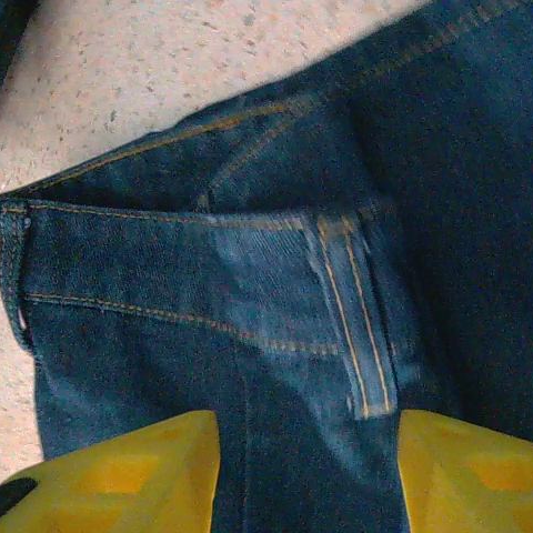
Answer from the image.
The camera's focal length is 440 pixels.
### Where is the skirt seen at [278, 278] relative to my fingertips, in my own frame?
8 millimetres to the left, 18 millimetres up and 37 millimetres forward

